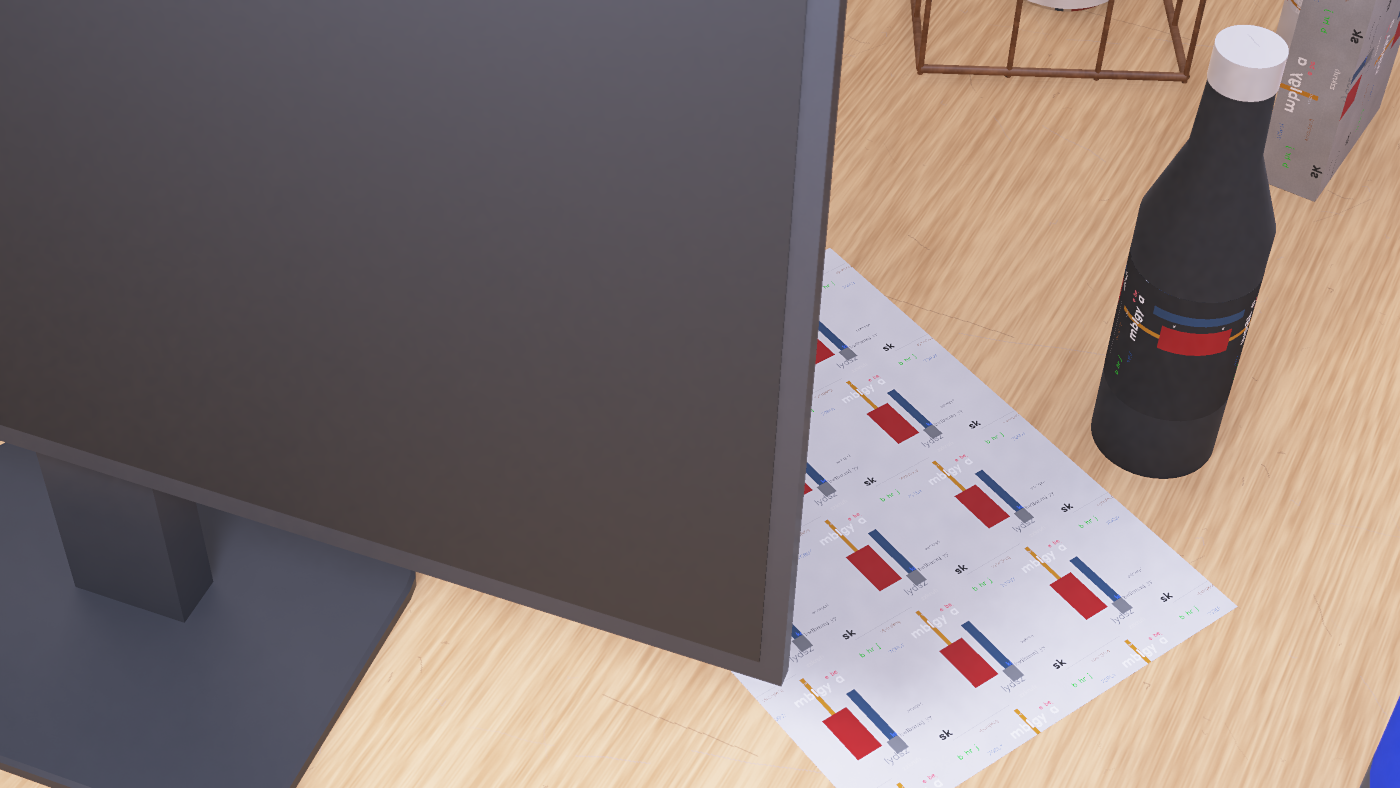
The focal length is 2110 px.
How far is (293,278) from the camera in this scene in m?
0.72

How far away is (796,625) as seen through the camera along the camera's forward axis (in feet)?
3.08

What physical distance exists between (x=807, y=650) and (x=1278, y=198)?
1.367 ft

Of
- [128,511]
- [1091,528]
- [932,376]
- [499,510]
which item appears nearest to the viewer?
[499,510]

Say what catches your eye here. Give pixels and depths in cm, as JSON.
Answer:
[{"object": "bottle", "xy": [1194, 272], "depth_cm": 91.6}]

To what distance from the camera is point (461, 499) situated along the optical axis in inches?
30.38

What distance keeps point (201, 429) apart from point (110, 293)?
6.7cm

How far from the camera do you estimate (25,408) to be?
0.83m

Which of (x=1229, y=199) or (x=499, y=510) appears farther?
(x=1229, y=199)

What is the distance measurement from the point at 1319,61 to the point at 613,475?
55.0 cm

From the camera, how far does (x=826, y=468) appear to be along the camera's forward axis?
1008 millimetres

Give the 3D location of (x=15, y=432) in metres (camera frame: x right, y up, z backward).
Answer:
(-0.276, -0.016, -0.849)

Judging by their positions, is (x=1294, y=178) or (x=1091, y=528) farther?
(x=1294, y=178)

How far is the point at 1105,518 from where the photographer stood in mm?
990

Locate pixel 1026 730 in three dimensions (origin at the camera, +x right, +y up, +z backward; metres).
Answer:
(0.140, -0.144, -0.903)

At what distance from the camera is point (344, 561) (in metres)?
0.95

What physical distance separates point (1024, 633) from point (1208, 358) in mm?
150

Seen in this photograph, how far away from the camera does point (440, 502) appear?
0.78m
